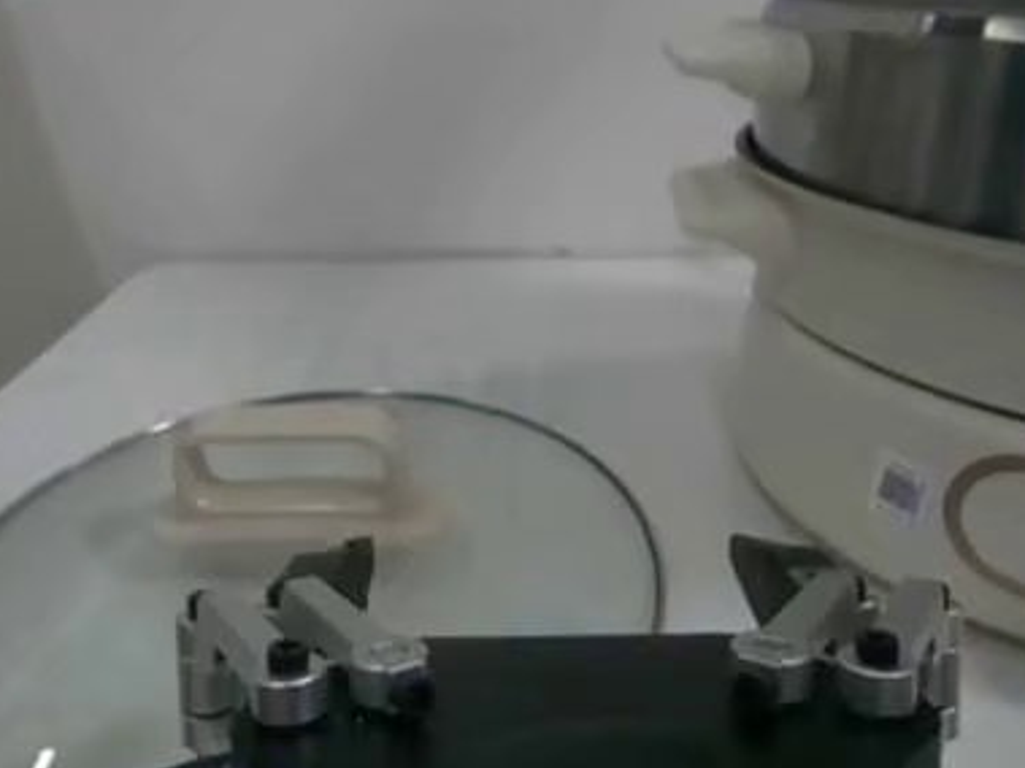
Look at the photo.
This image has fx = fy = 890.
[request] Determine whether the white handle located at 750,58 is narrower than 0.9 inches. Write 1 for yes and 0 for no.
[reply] 0
